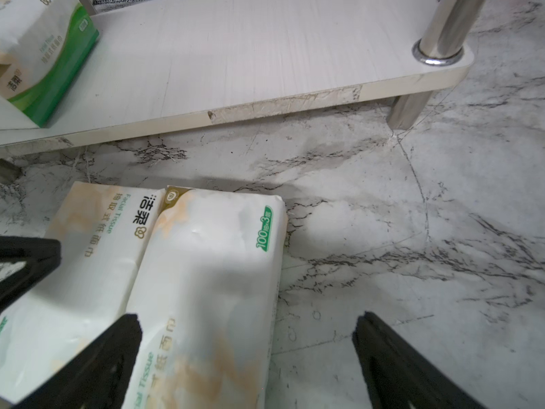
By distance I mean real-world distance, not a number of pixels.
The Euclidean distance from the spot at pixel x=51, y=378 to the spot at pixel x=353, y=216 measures 19.7 centimeters.
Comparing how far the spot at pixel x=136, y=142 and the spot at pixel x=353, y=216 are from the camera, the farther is the spot at pixel x=136, y=142.
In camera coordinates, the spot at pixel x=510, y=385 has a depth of 15.4 centimeters.
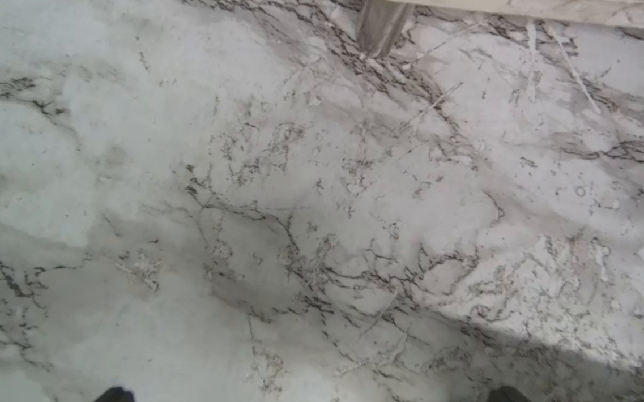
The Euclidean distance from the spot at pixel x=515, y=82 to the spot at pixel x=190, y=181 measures 17.7 centimeters.
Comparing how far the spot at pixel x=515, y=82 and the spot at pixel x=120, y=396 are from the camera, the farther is the spot at pixel x=515, y=82.
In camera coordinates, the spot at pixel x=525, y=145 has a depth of 20.4 centimeters.
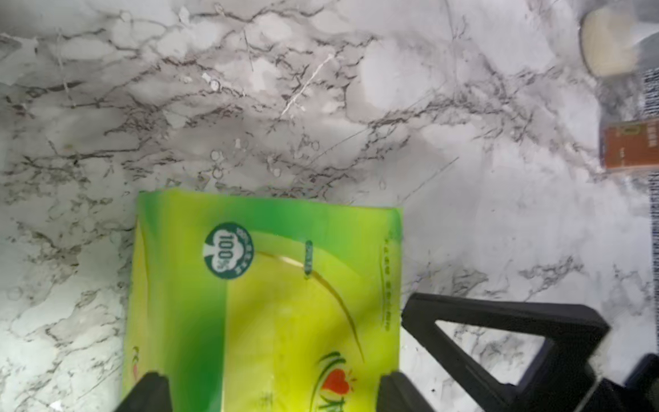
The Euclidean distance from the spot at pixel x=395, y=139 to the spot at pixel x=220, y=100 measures 11.6 centimeters.
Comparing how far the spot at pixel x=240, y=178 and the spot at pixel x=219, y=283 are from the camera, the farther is the spot at pixel x=240, y=178.
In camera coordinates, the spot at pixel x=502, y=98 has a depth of 31.4 centimeters.
